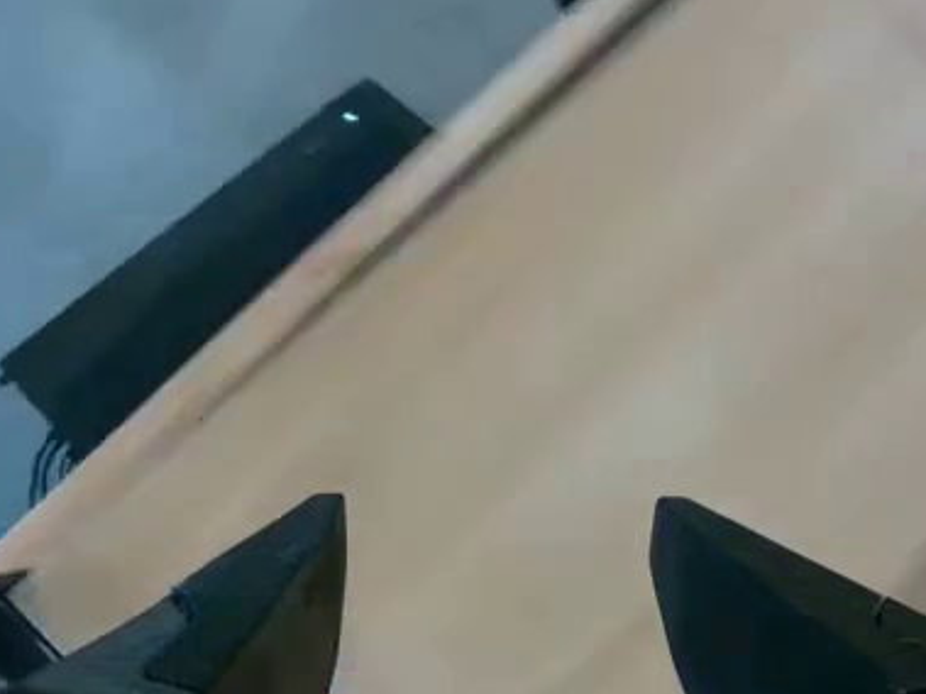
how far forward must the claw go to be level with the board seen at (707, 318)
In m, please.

approx. 0.161 metres

